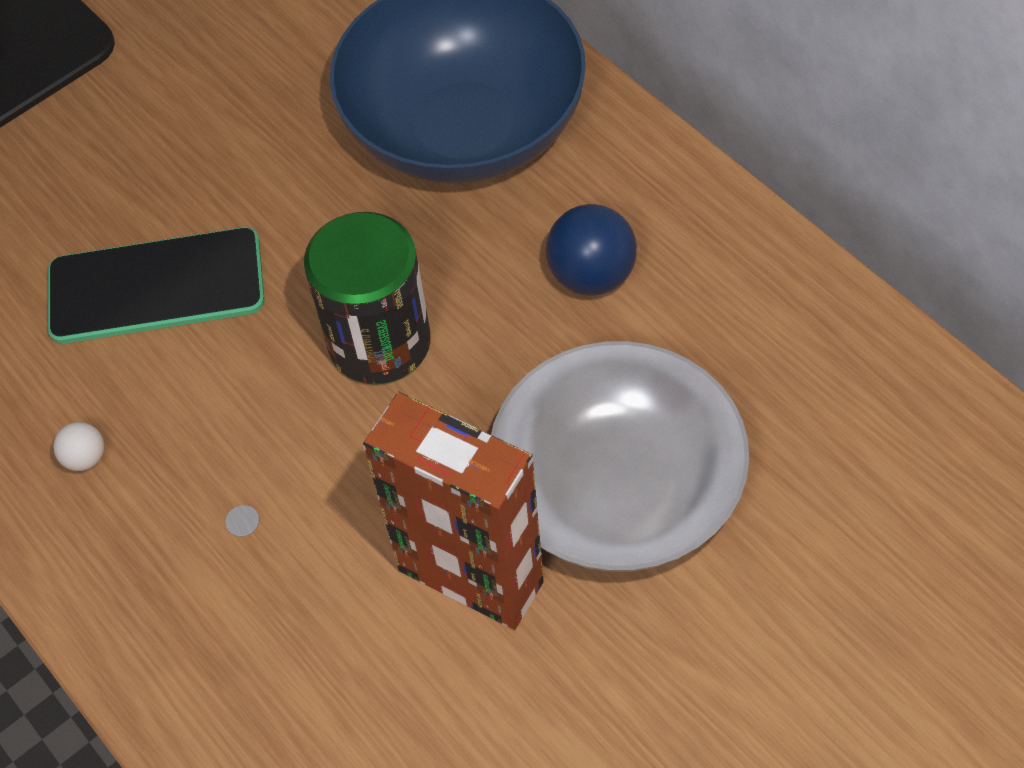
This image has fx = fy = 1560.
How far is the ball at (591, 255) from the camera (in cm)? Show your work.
Actual size ~ 6.3 cm
Edges: (591, 204), (591, 295)
Apparent size = 295 - 204 = 91 px
Distance from the camera = focal length * actual size / apparent size = 1560 * 6.3 / 91 = 108.0 cm
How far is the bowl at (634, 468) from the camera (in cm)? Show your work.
Actual size ~ 16.2 cm
Edges: (580, 346), (675, 559)
Apparent size = sqrt((675 - 580)**2 + (559 - 346)**2) = 233 px
Distance from the camera = focal length * actual size / apparent size = 1560 * 16.2 / 233 = 108.5 cm
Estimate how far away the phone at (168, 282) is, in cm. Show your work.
Actual size ~ 15.7 cm
Edges: (48, 301), (261, 268)
Apparent size = sqrt((261 - 48)**2 + (301 - 268)**2) = 216 px
Distance from the camera = focal length * actual size / apparent size = 1560 * 15.7 / 216 = 113.4 cm
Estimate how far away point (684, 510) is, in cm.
102.6
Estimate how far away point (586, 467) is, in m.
1.050
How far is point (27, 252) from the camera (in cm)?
117.3
